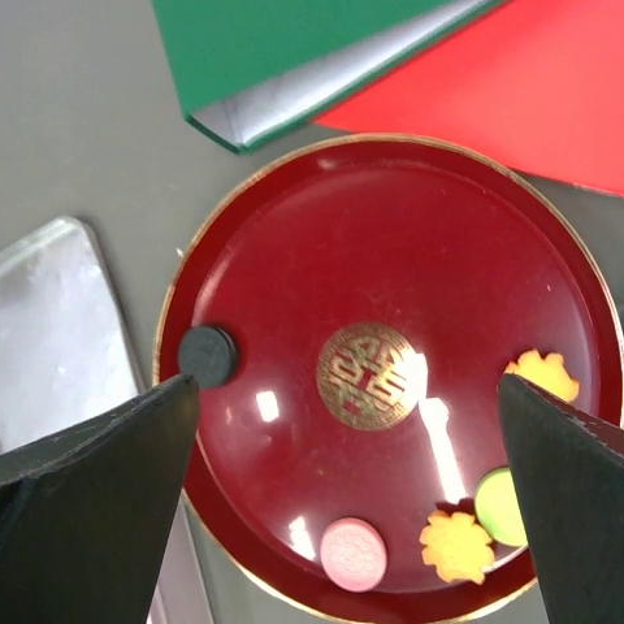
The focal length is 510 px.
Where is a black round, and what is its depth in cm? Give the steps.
Position in the image: (208, 356)
Endpoints: (185, 334), (230, 378)
Span in pixels = √((230 - 185)² + (378 - 334)²) = 63 px
Physical span ≈ 4.6 cm
Distance from the camera = focal length × physical span / span in pixels = 510 × 4.6 / 63 = 37.2 cm
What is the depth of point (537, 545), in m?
0.118
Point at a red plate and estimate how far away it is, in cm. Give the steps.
Position in the image: (378, 272)
Endpoints: (264, 585), (502, 169)
Span in pixels = √((502 - 264)² + (585 - 169)²) = 479 px
Physical span ≈ 29.9 cm
Distance from the camera = focal length × physical span / span in pixels = 510 × 29.9 / 479 = 31.8 cm
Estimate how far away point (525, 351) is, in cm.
30.3
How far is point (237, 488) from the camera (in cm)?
36.0
